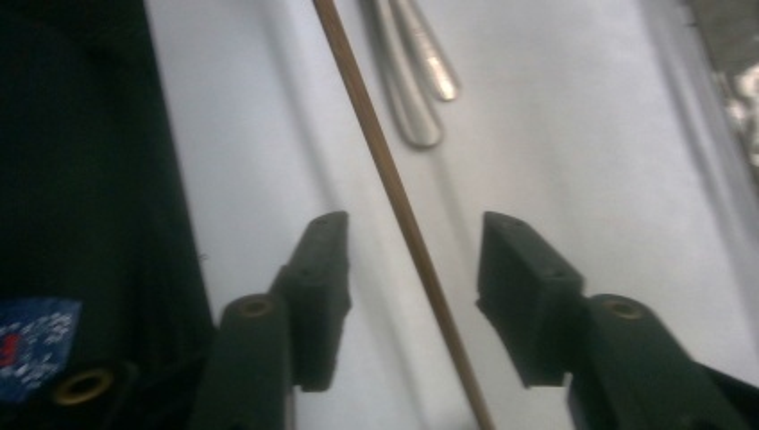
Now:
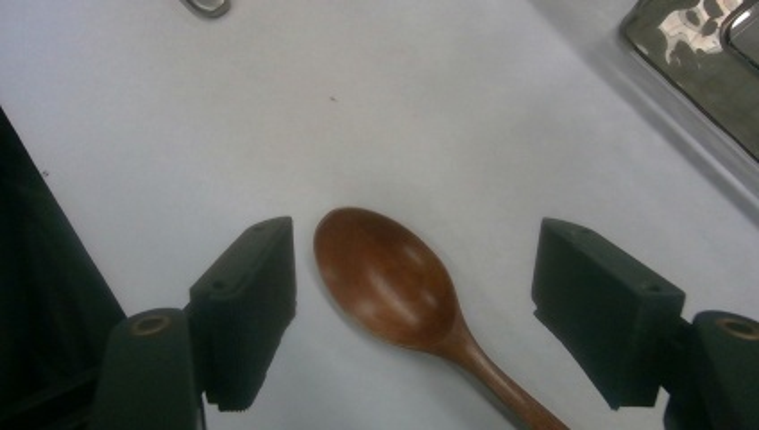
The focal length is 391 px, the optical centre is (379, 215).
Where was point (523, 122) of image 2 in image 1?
hidden
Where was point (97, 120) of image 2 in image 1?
[268, 218]
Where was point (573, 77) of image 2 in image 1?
[740, 365]
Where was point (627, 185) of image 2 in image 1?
out of view
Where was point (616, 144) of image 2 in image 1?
out of view
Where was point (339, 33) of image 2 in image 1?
[533, 220]
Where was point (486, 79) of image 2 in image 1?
hidden
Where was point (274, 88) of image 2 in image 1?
[451, 256]
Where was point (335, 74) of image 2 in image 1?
hidden
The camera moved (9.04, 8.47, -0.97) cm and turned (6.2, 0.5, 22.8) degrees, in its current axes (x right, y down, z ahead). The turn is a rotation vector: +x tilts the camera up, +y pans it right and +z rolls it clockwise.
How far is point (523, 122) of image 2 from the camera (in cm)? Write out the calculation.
Same point in image 1: hidden, so can't triangulate
Estimated depth ≈ 18.2 cm
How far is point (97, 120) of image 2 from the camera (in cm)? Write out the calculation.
Same point in image 1: (268, 218)
Lens distortion: small
With the camera's turn undone = (268, 218) rotated by (-6.2, -0.5, -22.8) degrees = (281, 304)
Disparity in x = 281 - 97 = 184 px
Pixels from centre = 281 - 379 = -98 px
Depth = (focal length × move right - pixels from centre × move ahead) / disparity = (391 × 9.04 - (-98) × (-0.97)) / 184 = (3534.64 - 95.06) / 184 = 3439.58 / 184 = 18.7 cm
